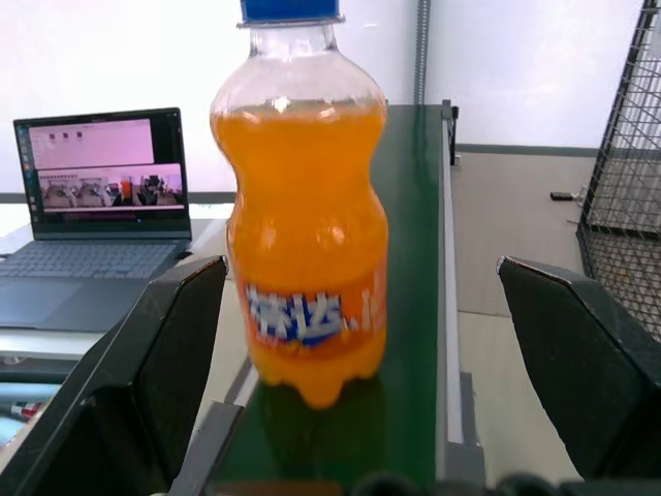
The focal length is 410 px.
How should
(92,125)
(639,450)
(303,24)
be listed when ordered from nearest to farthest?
(639,450)
(303,24)
(92,125)

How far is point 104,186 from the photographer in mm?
694

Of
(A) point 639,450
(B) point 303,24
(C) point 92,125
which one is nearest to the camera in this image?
(A) point 639,450

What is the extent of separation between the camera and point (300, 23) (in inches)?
4.79

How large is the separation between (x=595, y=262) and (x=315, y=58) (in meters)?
0.35

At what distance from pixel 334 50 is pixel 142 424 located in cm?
12.5

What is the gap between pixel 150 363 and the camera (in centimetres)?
6.2

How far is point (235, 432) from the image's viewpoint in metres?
0.16

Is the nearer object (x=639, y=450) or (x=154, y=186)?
(x=639, y=450)

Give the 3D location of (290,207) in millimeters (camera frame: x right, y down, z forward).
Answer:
(-13, -14, 139)

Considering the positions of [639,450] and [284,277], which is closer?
[639,450]

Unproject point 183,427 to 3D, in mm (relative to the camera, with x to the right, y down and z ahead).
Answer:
(-27, 32, 74)

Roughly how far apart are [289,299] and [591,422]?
101 mm

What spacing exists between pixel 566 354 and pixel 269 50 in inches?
4.68

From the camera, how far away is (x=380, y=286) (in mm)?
164

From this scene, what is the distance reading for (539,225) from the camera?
440 millimetres

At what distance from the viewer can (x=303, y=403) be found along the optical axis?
166 millimetres

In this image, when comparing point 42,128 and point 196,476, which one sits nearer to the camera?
point 196,476

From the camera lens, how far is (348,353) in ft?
0.54

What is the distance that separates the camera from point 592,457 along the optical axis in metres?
0.07

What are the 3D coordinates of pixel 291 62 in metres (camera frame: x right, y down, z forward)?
(-0.012, -0.060, 0.130)

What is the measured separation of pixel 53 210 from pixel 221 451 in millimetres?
733
